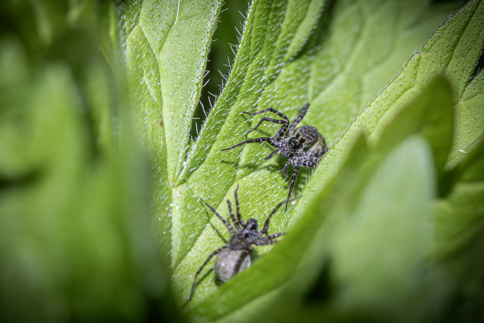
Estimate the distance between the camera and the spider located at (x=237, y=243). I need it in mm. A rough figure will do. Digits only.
39

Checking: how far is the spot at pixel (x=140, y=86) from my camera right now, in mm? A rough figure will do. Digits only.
35

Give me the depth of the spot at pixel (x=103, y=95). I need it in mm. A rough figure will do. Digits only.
21

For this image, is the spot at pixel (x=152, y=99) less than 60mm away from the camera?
Yes

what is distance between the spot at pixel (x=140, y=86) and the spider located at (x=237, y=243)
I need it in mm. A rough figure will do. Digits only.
20

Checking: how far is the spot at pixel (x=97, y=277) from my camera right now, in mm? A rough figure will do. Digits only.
18

